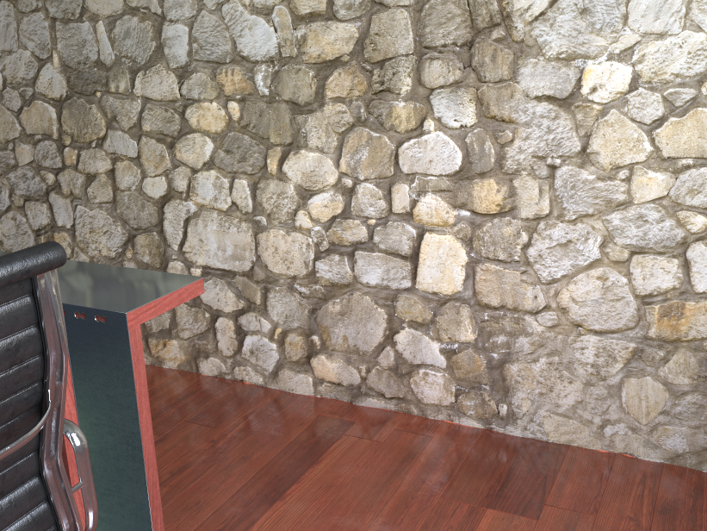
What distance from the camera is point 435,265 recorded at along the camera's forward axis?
8.25 feet

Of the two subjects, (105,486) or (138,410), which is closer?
(138,410)

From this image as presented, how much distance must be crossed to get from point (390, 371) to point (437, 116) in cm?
92

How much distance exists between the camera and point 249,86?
266cm

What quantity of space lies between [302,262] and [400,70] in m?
0.79

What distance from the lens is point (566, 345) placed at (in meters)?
2.38

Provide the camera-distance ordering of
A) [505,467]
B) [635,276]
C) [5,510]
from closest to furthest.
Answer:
[5,510]
[635,276]
[505,467]

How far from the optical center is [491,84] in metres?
2.26

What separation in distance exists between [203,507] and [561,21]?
1.73m

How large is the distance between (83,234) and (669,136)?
91.4 inches

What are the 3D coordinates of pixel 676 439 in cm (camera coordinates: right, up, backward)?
(98, -53, -231)

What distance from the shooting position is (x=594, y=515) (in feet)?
6.94

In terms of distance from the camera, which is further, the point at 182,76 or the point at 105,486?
the point at 182,76

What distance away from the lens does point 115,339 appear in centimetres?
173

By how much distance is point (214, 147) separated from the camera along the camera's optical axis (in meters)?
2.80

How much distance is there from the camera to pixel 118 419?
180cm

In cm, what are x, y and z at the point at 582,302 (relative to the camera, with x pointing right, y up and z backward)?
(70, -11, -232)

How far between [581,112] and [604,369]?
79 cm

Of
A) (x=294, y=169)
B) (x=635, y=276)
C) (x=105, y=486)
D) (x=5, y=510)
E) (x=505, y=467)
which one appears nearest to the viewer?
(x=5, y=510)

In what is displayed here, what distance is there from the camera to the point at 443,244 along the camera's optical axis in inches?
97.2

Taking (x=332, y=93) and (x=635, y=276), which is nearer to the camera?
(x=635, y=276)

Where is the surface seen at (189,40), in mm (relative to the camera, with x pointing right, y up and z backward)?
(-586, 804, -2716)

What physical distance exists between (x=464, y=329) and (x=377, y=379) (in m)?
0.40
